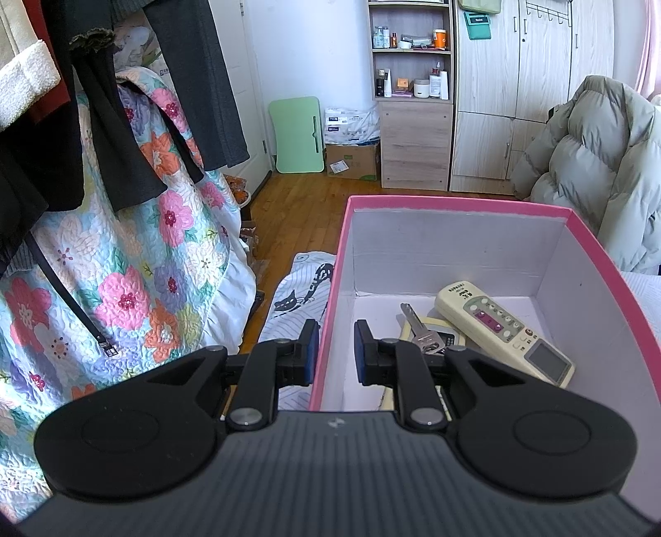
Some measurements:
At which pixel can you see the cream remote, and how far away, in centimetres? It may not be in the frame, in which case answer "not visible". (501, 331), 21.7 centimetres
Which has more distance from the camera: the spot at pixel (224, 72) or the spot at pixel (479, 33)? The spot at pixel (479, 33), I'd say.
